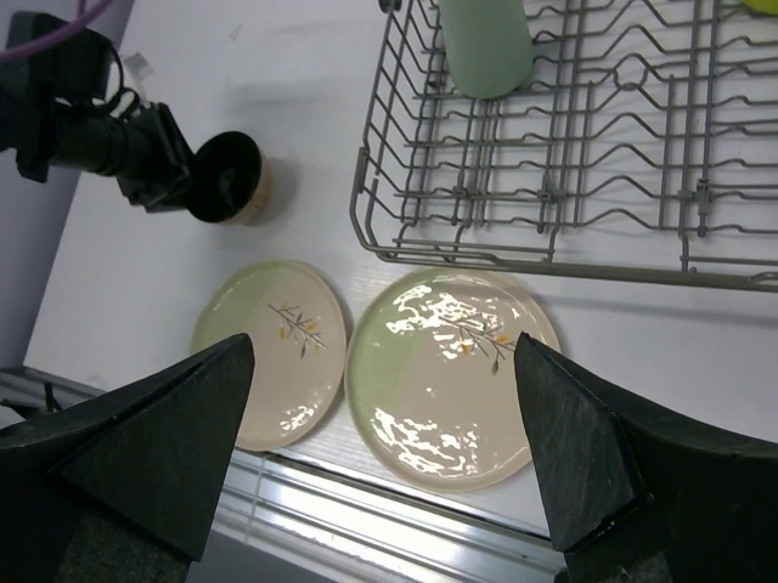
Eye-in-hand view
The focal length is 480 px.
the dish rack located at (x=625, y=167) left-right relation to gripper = right
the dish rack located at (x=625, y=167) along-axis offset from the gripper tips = 29 centimeters
